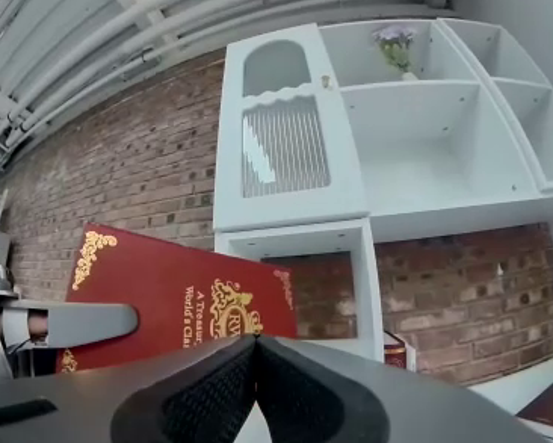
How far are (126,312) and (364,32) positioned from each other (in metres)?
0.921

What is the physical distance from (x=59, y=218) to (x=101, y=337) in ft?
5.148

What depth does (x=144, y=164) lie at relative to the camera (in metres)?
1.016

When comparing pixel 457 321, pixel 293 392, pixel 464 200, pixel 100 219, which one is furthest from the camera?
pixel 100 219

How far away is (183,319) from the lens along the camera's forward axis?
0.621 feet

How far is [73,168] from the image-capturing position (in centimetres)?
120.8

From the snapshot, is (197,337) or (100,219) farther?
(100,219)

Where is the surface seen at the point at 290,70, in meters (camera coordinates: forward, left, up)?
(0.549, -0.044, 0.407)

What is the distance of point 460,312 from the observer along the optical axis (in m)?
0.547

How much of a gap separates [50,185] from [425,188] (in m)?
2.236

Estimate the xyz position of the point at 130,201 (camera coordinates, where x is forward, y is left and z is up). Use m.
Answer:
(0.960, 0.695, 0.095)

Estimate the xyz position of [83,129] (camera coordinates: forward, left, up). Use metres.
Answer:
(1.344, 1.482, 0.727)

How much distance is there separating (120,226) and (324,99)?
39.50 inches

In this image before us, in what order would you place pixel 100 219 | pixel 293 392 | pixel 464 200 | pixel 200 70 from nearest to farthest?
pixel 293 392, pixel 464 200, pixel 100 219, pixel 200 70

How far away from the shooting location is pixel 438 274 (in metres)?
0.594

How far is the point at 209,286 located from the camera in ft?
0.724

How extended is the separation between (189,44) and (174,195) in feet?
3.569

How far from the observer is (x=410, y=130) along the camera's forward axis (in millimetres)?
629

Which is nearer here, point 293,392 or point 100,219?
point 293,392

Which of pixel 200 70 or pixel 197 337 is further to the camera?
pixel 200 70

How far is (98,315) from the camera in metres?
0.135

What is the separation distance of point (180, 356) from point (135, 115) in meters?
1.561

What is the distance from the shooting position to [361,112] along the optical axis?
565 millimetres
